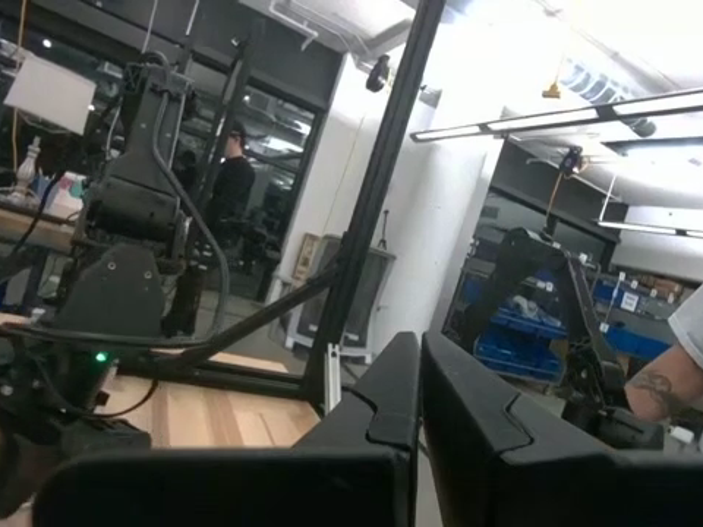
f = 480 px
[INFO] estimated depth of the spot at <126, 35>: 3.7 m
[INFO] the spot at <268, 199> z-depth: 4.6 m
[INFO] camera-to-spot at <448, 122> distance: 4.0 m
[INFO] more distant of the spot at <16, 299> / the spot at <491, 458>: the spot at <16, 299>
[INFO] the spot at <292, 152>/the spot at <106, 56> farther from lens: the spot at <292, 152>
[INFO] straight-line distance the spot at <16, 299> to the spot at <126, 35>: 2.1 m
